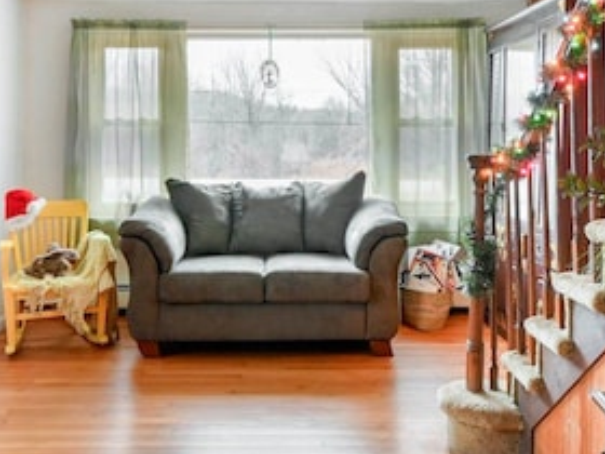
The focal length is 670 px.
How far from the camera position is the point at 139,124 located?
15.4 ft

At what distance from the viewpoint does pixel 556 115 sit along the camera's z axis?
7.55 feet

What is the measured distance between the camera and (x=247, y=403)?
10.6ft

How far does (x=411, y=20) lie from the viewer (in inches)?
190

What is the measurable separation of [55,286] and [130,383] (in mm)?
757

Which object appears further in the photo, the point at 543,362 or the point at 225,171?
the point at 225,171

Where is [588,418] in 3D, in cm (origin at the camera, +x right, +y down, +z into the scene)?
(86, 57, 223)

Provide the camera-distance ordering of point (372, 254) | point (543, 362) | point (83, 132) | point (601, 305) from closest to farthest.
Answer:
point (601, 305) < point (543, 362) < point (372, 254) < point (83, 132)

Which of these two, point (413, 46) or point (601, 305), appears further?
point (413, 46)

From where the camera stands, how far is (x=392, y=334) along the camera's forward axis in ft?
12.9

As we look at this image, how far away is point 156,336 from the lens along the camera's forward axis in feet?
12.5

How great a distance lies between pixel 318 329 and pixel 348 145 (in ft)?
5.36

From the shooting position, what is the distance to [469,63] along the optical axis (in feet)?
15.9

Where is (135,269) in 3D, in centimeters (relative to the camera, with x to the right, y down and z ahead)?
(-96, 23, 376)

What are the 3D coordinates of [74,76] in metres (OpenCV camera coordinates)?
(-1.65, -1.09, 4.59)

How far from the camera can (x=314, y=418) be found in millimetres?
3078

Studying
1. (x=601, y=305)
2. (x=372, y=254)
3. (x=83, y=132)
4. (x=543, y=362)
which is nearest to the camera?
(x=601, y=305)

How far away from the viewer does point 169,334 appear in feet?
12.5

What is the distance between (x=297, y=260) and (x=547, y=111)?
211 centimetres

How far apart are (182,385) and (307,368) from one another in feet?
2.29

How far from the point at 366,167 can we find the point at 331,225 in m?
0.74

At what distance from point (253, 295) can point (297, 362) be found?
0.43 meters

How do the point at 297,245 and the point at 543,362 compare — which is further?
the point at 297,245
